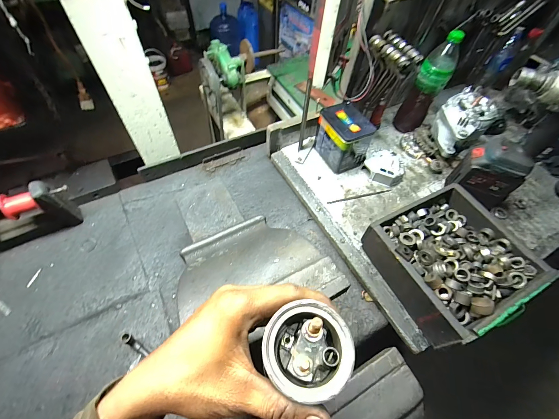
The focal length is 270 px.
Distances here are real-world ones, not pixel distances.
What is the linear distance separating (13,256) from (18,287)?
0.278 feet

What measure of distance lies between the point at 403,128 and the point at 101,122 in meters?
1.538

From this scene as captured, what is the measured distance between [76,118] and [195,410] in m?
1.636

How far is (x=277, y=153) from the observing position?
0.779 meters

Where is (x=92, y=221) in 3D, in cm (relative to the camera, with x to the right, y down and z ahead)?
(-45.2, 2.9, 64.8)

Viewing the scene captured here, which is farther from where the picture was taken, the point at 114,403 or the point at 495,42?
the point at 495,42

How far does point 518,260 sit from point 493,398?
1.172 m

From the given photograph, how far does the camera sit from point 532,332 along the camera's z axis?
4.199ft

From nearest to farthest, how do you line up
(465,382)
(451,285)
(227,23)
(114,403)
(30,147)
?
(114,403)
(451,285)
(30,147)
(465,382)
(227,23)

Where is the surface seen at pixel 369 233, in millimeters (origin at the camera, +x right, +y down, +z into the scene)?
(188, 51, 562)

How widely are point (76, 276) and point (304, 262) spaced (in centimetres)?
52.8

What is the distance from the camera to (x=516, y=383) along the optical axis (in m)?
1.231

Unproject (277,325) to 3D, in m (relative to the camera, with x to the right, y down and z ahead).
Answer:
(-0.002, 0.086, 0.197)

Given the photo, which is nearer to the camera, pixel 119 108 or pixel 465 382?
pixel 119 108

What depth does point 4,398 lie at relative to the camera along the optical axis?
456 millimetres

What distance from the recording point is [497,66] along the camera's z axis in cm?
87.0

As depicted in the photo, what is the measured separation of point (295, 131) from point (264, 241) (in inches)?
17.46

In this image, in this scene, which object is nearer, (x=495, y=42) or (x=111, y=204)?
(x=111, y=204)

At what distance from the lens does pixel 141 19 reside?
7.120ft

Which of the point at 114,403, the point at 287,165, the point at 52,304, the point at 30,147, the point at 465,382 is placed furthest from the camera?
the point at 465,382

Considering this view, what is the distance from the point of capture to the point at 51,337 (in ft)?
1.688

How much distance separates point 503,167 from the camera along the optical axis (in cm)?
57.5

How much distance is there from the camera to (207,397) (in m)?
0.180
